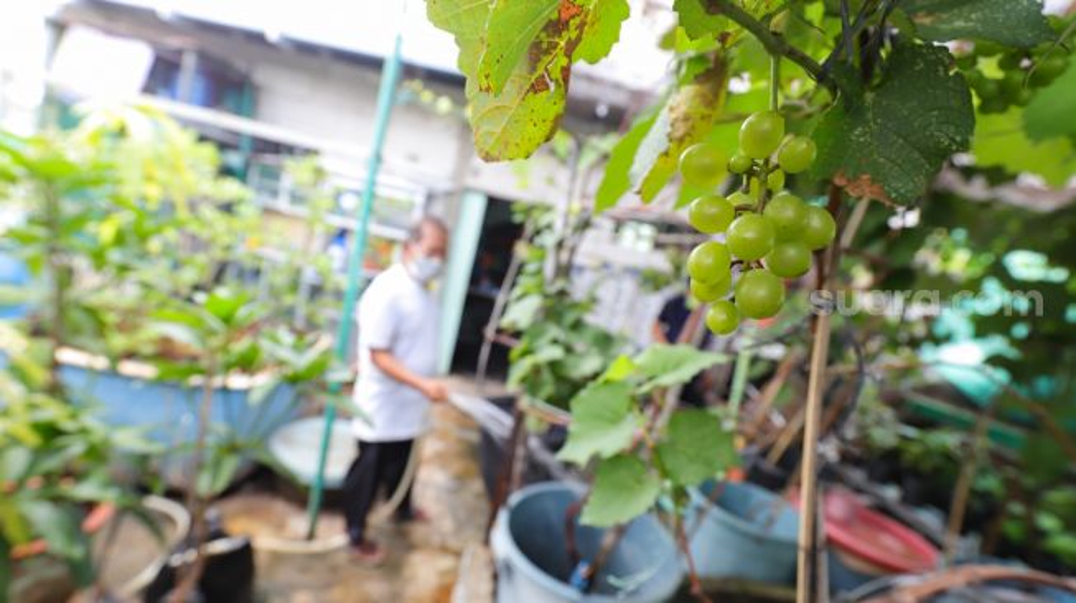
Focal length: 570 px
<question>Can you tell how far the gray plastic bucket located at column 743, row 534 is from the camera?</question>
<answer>~1.61 m</answer>
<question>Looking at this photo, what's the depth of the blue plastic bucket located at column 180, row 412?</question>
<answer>~2.55 m</answer>
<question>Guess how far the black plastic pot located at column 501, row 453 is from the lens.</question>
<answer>~2.48 m</answer>
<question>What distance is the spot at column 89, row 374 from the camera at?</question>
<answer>~2.42 m</answer>
